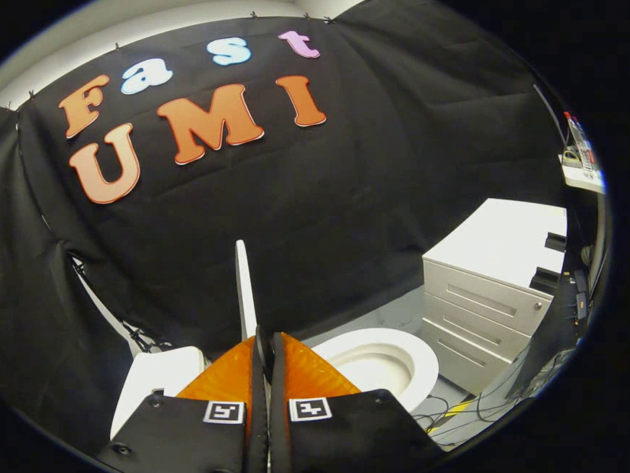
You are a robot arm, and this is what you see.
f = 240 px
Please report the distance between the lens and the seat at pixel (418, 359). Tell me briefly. 466 millimetres from the camera.
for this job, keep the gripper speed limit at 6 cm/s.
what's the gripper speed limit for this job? the gripper speed limit is 6 cm/s.
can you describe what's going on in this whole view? a gripper with orange fingers and small black and white markers is pointing toward a white toilet in front of a black curtain. colourful letters on the curtain spell out "fast umi". there's a white drawer cabinet on the right with some cables on the floor near it.
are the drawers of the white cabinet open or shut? all shut
